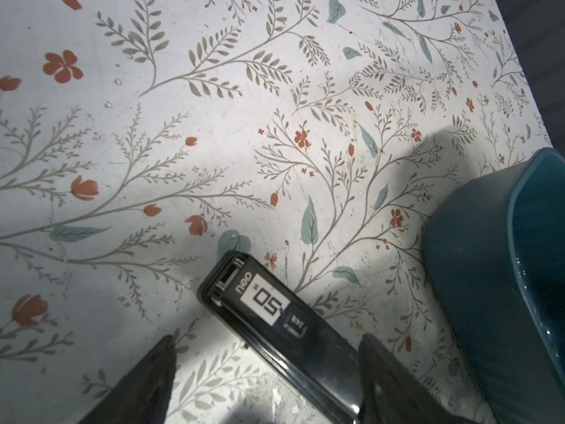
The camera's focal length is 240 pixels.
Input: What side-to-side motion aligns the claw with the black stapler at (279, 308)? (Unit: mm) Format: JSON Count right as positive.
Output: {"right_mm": 7}
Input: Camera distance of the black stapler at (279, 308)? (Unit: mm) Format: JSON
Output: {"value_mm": 116}
